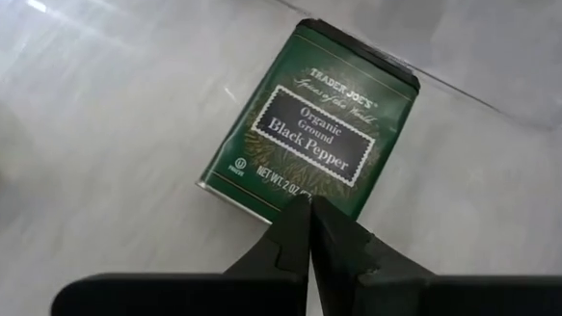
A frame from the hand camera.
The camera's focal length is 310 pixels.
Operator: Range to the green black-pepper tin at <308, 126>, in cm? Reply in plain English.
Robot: The green black-pepper tin at <308, 126> has a depth from the camera of 10.2 centimeters.
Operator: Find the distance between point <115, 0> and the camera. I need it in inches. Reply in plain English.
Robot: The camera sees point <115, 0> at a depth of 5.4 inches.
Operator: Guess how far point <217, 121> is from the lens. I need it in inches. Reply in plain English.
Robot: Point <217, 121> sits 5.2 inches from the camera.
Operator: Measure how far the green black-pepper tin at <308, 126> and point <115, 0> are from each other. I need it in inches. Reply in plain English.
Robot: The green black-pepper tin at <308, 126> and point <115, 0> sit about 4.2 inches from each other.
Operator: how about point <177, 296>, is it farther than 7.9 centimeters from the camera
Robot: No
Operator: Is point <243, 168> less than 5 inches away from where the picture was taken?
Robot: Yes
